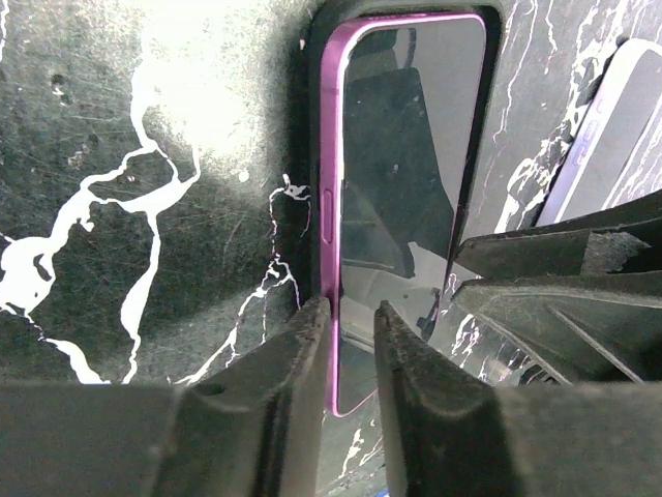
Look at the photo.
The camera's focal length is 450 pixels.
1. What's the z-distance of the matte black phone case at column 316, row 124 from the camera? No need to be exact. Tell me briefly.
About 13cm from the camera.
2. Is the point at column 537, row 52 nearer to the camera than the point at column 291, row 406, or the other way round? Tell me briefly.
The point at column 291, row 406.
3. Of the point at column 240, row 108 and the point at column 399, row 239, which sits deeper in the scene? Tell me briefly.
My answer is the point at column 399, row 239.
